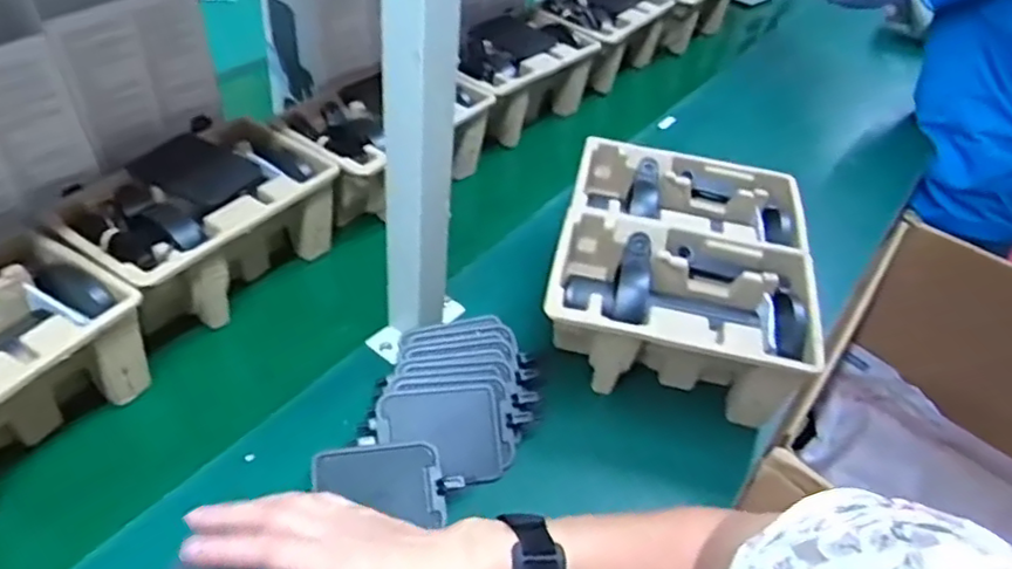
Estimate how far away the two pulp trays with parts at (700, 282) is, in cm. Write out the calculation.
Edges: (546, 285), (824, 349)
Actual size ≈ 27.8 cm
Size in the image = sqrt((824 - 546)^2 + (349 - 285)^2) = 285 px
Focal length ≈ 680 px
Depth = focal length * actual size / size in the image = 680 * 27.8 / 285 = 66.3 cm
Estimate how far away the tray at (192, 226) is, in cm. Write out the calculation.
Edges: (141, 314), (339, 169)
Actual size ≈ 23.6 cm
Size in the image = sqrt((339 - 141)^2 + (314 - 169)^2) = 245 px
Depth = focal length * actual size / size in the image = 680 * 23.6 / 245 = 65.5 cm
